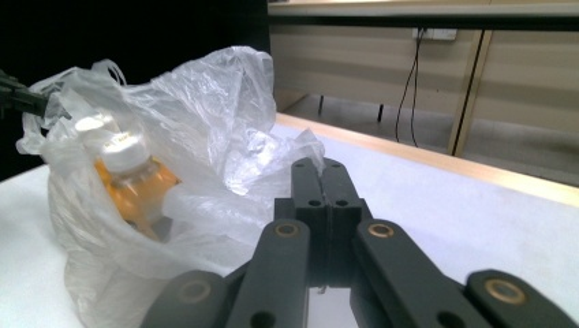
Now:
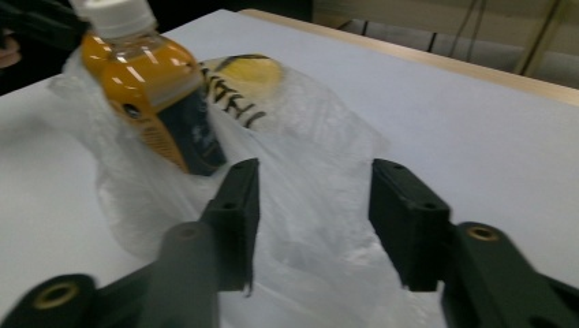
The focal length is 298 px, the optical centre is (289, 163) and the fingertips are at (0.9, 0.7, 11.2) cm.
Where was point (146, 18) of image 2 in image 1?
[145, 154]
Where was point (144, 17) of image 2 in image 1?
[143, 153]
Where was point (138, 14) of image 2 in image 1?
[140, 152]
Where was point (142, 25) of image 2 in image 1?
[142, 159]
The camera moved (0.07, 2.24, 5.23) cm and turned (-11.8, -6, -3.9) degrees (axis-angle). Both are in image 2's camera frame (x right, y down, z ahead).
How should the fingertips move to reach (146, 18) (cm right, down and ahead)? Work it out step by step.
Match in image 1: (145, 154)
Lens distortion: small
With the camera's turn undone = (145, 154) rotated by (11.8, 6, 3.9) degrees = (181, 84)
Parallax in y = 84 - 18 = 66 px
Pixels from centre = 84 - 163 = -79 px
Depth = (focal length × move down - pixels from centre × move ahead) / parallax = (298 × 2.24 - (-79) × 5.23) / 66 = (667.52 - (-413.17)) / 66 = 1080.69 / 66 = 16.4 cm
Right of the camera = (x - centre x) × depth / focal length = (146 - 289) × 16.4 / 298 = -7.9 cm
Down from the camera = (y - centre y) × depth / focal length = (18 - 163) × 16.4 / 298 = -8.0 cm
From the fingertips = (right, down, depth) - fingertips = (-7.9, -8.0, 16.4) - (0.9, 0.7, 11.2) = (-8.8, -8.7, 5.2) cm
Between the fingers? no
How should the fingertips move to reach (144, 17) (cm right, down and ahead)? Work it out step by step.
Match in image 1: (143, 153)
Lens distortion: small
With the camera's turn undone = (143, 153) rotated by (11.8, 6, 3.9) degrees = (179, 83)
Parallax in y = 83 - 17 = 66 px
Pixels from centre = 83 - 163 = -80 px
Depth = (focal length × move down - pixels from centre × move ahead) / parallax = (298 × 2.24 - (-80) × 5.23) / 66 = (667.52 - (-418.4)) / 66 = 1085.92 / 66 = 16.5 cm
Right of the camera = (x - centre x) × depth / focal length = (144 - 289) × 16.5 / 298 = -8.0 cm
Down from the camera = (y - centre y) × depth / focal length = (17 - 163) × 16.5 / 298 = -8.1 cm
From the fingertips = (right, down, depth) - fingertips = (-8.0, -8.1, 16.5) - (0.9, 0.7, 11.2) = (-8.9, -8.8, 5.3) cm
Between the fingers? no
